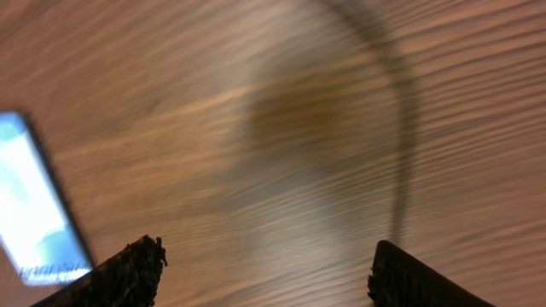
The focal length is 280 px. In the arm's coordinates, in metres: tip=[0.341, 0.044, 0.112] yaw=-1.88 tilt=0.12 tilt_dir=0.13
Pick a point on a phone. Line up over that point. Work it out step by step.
Phone: pixel (40, 238)
Spot straight below the gripper: (279, 148)
Gap right in the picture ≈ -0.214 m
Gap up in the picture ≈ -0.087 m
Picture right, in the arm's axes = (cos(yaw), sin(yaw)) = (cos(-1.88), sin(-1.88)) = (-0.304, -0.953)
Picture up, in the arm's axes = (-sin(yaw), cos(yaw)) = (0.953, -0.304)
Move = gap right × picture right + gap up × picture up = -0.214 × (-0.304, -0.953) + (-0.087) × (0.953, -0.304) = (-0.018, 0.230) m
New position = tip + move = (0.341, 0.044) + (-0.018, 0.230) = (0.323, 0.274) m
Length of the move = √((-0.018)² + 0.230²) = 0.231 m
Already lined up (within 0.02 m)? 0.231 ≥ 0.02, so no
